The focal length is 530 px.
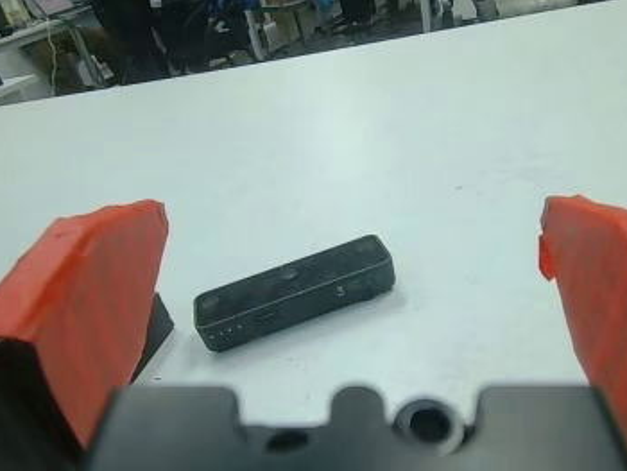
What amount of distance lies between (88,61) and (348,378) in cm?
352.4

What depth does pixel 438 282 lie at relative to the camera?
0.763ft

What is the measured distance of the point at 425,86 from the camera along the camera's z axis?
499 millimetres

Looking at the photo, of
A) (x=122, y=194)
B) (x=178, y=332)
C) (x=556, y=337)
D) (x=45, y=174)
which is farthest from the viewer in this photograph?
(x=45, y=174)

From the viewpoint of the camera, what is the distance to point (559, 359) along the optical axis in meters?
0.18

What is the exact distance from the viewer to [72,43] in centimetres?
330.3

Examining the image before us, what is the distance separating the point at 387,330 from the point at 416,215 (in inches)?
3.74

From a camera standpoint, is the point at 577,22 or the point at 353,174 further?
the point at 577,22

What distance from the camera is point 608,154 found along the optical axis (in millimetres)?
296

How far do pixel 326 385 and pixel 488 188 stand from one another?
0.16 meters

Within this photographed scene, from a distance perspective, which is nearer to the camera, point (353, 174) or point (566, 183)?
point (566, 183)

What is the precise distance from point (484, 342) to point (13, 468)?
0.512 feet

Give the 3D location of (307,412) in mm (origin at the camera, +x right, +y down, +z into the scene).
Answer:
(-2, 62, 185)

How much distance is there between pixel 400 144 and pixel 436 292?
0.18 metres

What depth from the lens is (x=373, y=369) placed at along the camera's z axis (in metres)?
0.20

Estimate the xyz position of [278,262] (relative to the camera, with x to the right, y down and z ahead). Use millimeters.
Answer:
(-18, 14, 283)

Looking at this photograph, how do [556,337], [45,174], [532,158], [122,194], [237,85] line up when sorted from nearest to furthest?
[556,337], [532,158], [122,194], [45,174], [237,85]

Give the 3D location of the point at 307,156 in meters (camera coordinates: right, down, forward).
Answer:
(-0.004, -0.060, 0.412)

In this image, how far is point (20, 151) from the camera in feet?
2.15

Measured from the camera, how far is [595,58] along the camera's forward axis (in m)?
0.46

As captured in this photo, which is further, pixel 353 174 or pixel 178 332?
pixel 353 174

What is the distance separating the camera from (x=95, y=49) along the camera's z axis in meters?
3.35
